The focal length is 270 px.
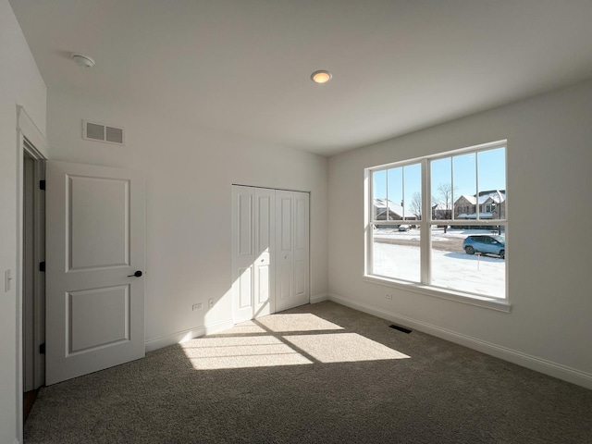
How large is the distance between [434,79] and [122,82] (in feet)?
9.23

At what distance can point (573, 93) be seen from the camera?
2473mm

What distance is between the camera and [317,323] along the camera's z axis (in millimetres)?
3881

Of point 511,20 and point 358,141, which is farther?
point 358,141

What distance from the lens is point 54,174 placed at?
2.48 m

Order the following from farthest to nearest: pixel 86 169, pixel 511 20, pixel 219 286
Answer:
pixel 219 286
pixel 86 169
pixel 511 20

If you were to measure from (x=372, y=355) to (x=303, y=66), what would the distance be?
2.96 metres

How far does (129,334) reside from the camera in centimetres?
284

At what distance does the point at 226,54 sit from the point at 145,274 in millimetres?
2428

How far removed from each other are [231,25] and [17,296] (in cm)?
225

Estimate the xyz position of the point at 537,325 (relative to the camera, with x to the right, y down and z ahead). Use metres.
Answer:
(2.42, 1.03, 2.67)

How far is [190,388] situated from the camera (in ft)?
7.79

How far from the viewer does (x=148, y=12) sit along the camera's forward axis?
5.38 ft

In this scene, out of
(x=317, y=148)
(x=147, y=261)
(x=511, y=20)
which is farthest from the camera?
(x=317, y=148)

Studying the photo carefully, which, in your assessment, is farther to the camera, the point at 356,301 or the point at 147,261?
the point at 356,301

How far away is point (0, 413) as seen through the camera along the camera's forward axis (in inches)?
58.0

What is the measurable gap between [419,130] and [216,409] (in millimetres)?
3896

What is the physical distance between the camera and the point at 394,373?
263 centimetres

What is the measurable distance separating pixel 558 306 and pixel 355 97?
9.22ft

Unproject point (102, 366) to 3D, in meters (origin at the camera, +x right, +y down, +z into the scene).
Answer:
(-1.94, 1.45, 2.67)

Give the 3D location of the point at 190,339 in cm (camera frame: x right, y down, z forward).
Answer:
(-134, 148, 338)

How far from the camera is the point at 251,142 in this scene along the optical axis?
3982mm
